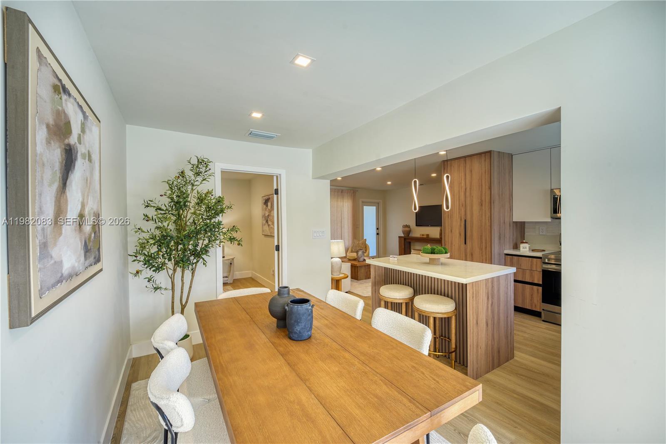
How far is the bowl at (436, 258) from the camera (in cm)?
292.6
